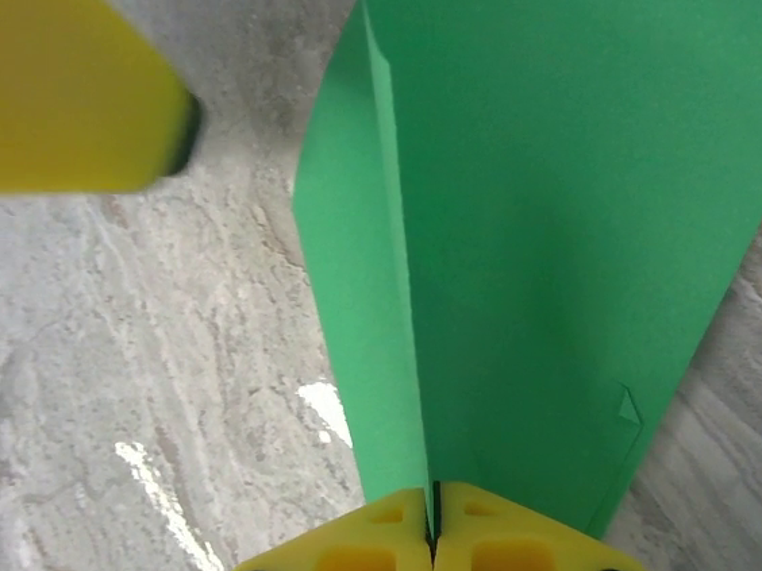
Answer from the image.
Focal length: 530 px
[request] Tell me how far into the scene the green paper at x=561, y=232 sits, measured from the camera.
A) 5 cm
B) 21 cm
C) 10 cm
D) 47 cm
[reply] C
[request] The green paper at x=561, y=232, relative to the gripper: left side or right side?
A) left
B) right
[reply] B
[request] Give the up/down error between the gripper's forward axis and the green paper at x=561, y=232, measured in the wrist camera view.
A) 4 cm down
B) 4 cm up
[reply] B
